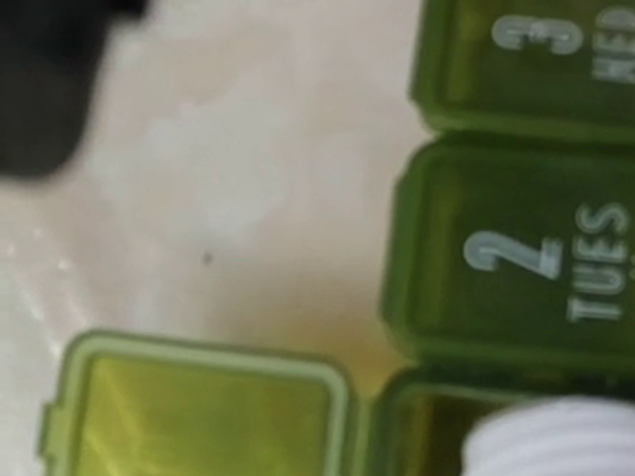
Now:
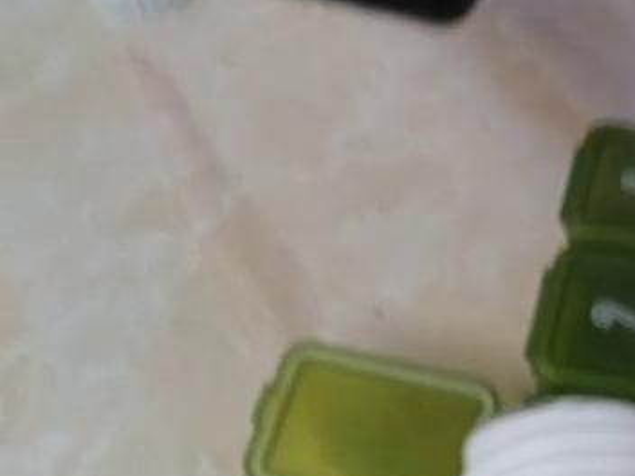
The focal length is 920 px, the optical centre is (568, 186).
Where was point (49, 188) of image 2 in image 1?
out of view
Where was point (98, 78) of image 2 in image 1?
out of view
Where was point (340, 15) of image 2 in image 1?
out of view
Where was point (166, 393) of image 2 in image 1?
out of view
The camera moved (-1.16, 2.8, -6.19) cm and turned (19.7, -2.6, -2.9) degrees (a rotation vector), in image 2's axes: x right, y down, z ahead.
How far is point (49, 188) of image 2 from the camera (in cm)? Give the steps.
Same point in image 1: out of view, so can't triangulate
Depth ~ 21.3 cm
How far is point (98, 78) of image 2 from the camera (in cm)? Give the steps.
Same point in image 1: out of view, so can't triangulate
Depth ~ 23.4 cm
